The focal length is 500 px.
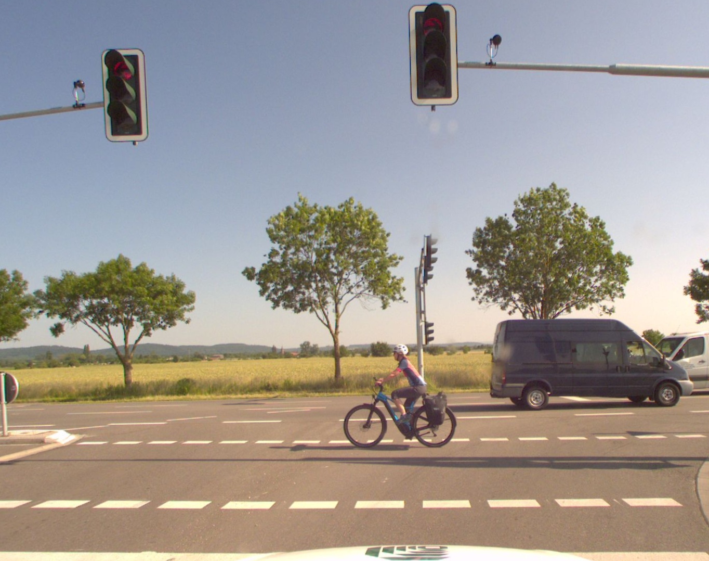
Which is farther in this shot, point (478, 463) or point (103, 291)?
point (103, 291)

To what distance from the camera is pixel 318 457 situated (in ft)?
24.7

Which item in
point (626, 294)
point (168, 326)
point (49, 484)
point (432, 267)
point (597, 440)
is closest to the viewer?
point (49, 484)

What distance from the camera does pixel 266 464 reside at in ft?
23.5

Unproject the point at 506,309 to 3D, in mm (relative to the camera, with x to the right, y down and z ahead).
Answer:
(11550, 2138, 37074)

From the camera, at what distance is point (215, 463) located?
7.25 meters

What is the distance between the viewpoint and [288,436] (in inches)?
388

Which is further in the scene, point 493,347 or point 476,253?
point 476,253

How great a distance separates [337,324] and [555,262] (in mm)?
16551

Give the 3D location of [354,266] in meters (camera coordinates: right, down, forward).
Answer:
(0.18, -0.89, 35.80)

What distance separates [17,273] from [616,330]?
43.2 metres

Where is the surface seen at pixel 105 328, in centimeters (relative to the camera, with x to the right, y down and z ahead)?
(-1710, 342, 3667)

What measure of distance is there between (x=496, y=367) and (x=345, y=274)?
23.7 metres

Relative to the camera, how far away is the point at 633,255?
31.5 m

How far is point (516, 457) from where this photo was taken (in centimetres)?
683

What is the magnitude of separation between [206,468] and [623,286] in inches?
1164

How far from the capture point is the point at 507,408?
13748 mm

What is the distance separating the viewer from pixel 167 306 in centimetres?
3556

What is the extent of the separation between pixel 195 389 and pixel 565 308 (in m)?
25.1

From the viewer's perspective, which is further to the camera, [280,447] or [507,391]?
[507,391]

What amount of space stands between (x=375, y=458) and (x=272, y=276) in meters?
24.3

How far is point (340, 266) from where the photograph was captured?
3113 cm

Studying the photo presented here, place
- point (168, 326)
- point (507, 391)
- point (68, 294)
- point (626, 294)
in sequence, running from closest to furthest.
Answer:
1. point (507, 391)
2. point (626, 294)
3. point (68, 294)
4. point (168, 326)
